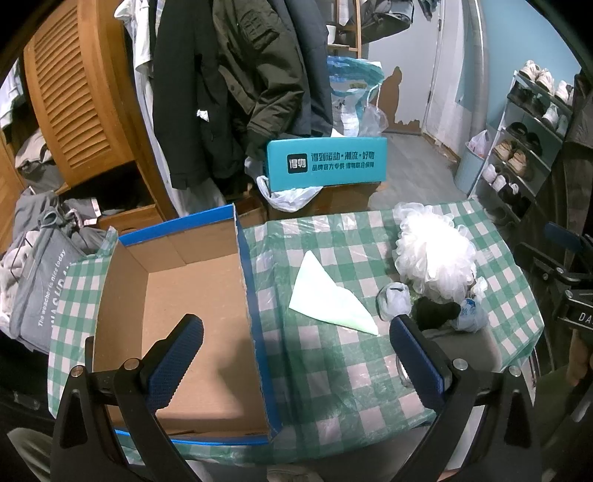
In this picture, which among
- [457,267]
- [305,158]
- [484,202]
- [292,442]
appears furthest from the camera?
[484,202]

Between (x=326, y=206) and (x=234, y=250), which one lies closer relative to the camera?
(x=234, y=250)

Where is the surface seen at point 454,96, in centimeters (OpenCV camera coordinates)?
(118.8, -114.5, 109.0)

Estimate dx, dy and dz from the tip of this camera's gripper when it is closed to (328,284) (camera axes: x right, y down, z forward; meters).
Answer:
(0.052, 0.019, 0.220)

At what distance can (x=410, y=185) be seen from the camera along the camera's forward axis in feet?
3.715

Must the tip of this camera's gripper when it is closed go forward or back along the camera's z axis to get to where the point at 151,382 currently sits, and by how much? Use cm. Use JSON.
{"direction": "back", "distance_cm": 7.5}

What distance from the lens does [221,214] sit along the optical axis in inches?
12.73

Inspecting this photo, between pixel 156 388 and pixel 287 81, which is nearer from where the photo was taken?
pixel 156 388

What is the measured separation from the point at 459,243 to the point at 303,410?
12.97 inches

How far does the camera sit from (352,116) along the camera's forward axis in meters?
0.547

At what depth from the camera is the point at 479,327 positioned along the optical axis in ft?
0.805

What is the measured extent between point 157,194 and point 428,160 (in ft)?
5.382

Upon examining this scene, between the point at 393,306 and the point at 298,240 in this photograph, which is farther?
the point at 298,240

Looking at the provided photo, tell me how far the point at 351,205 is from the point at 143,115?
715mm

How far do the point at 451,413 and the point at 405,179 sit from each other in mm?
1348

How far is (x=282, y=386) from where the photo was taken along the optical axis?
26.0 centimetres

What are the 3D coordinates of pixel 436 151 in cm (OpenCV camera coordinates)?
(111.6, -78.3, 142.9)

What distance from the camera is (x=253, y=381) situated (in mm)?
273

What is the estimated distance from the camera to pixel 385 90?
127.4cm

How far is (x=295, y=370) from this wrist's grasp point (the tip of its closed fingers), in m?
0.189

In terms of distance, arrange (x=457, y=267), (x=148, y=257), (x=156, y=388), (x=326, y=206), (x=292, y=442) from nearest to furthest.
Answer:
(x=156, y=388) < (x=292, y=442) < (x=457, y=267) < (x=148, y=257) < (x=326, y=206)

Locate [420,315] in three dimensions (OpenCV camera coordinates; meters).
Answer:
(0.192, 0.101, 0.302)

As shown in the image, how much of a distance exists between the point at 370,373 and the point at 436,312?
132mm

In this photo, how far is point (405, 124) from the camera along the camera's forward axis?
4.977 feet

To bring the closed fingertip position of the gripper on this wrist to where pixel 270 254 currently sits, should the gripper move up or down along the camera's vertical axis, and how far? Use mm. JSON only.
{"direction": "up", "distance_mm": 27}

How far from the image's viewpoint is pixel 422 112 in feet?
4.669

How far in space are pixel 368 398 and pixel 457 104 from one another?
189.8 cm
